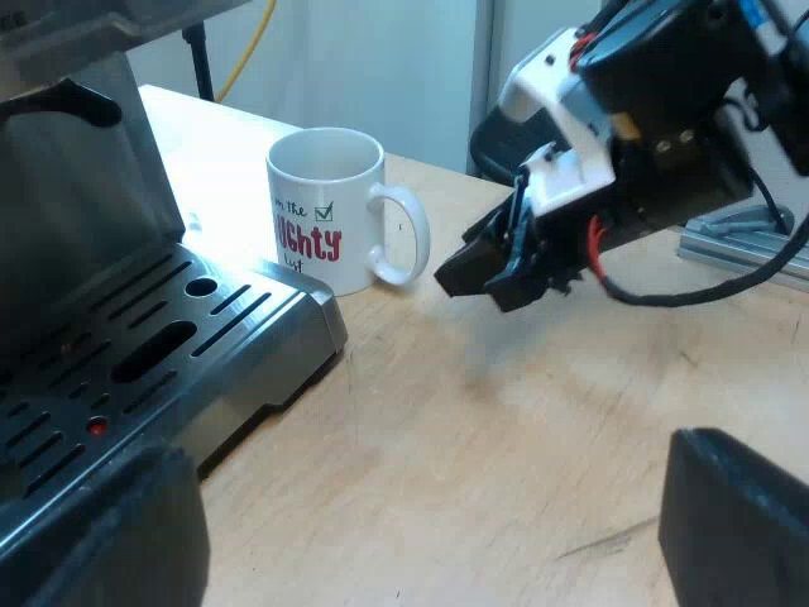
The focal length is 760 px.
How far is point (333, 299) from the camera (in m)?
0.470
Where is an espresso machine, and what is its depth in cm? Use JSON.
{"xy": [76, 190], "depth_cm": 43.2}
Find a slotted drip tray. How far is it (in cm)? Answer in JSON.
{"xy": [190, 329], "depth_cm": 43.9}
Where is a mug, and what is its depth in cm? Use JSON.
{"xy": [322, 209], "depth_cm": 50.4}
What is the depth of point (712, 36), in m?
0.314
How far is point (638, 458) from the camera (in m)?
0.435
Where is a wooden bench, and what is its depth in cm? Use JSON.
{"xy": [506, 443], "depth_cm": 44.3}
